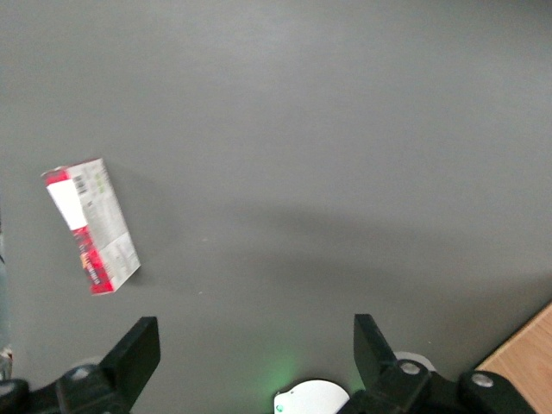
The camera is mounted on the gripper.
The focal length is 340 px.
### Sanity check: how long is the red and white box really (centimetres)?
21.0 cm.

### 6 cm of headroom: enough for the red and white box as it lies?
Nope.

